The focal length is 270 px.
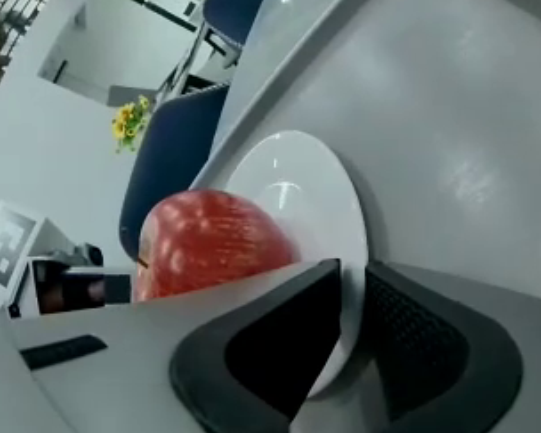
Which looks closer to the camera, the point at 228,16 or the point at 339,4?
the point at 339,4

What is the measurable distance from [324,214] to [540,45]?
0.410 ft

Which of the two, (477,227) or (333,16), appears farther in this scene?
(333,16)

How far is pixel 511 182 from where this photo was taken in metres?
0.07

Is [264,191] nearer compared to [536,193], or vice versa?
[536,193]

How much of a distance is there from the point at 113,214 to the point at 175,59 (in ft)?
12.33

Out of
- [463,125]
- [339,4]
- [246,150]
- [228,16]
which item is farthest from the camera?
[228,16]

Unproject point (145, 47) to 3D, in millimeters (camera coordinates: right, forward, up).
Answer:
(-2595, 4471, 2975)

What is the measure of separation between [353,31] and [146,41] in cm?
588.4

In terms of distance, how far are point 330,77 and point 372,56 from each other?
3.6 centimetres

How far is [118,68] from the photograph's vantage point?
430.3cm

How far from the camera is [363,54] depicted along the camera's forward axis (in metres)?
0.13

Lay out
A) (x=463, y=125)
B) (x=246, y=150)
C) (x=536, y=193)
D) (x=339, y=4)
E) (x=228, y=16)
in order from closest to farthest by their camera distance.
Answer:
(x=536, y=193) < (x=463, y=125) < (x=339, y=4) < (x=246, y=150) < (x=228, y=16)

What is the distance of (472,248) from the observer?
0.266ft

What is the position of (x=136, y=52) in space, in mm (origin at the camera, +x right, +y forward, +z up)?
(-2707, 4407, 2809)

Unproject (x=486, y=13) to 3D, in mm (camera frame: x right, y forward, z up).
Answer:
(91, 67, 84)

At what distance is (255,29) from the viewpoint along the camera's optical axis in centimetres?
37.1

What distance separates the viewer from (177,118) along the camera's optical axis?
48.6cm

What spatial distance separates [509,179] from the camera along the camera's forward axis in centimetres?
6.9

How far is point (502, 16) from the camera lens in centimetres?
6.2

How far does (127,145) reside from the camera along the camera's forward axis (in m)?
1.04

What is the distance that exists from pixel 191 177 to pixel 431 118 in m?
0.45

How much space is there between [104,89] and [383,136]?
18.015 ft
